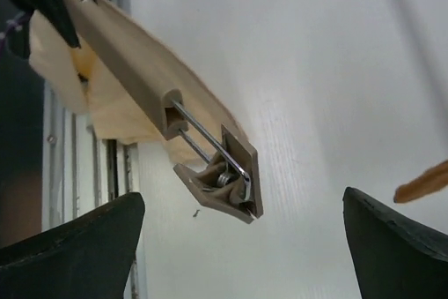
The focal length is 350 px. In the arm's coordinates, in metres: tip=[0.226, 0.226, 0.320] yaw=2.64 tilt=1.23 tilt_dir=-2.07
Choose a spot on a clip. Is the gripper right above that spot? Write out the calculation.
Clip: pixel (231, 177)
Spot straight below the gripper: (242, 197)
Gap right in the picture ≈ -0.004 m
Gap up in the picture ≈ 0.005 m
Picture right, in the arm's axes = (cos(yaw), sin(yaw)) = (cos(2.64), sin(2.64)) = (-0.877, 0.481)
Picture up, in the arm's axes = (-sin(yaw), cos(yaw)) = (-0.481, -0.877)
Move = gap right × picture right + gap up × picture up = -0.004 × (-0.877, 0.481) + 0.005 × (-0.481, -0.877) = (0.001, -0.006) m
New position = tip + move = (0.226, 0.226) + (0.001, -0.006) = (0.227, 0.220) m
Distance to move = √(0.001² + (-0.006)²) = 0.006 m
Lined up (within 0.02 m)? 0.006 < 0.02, so yes
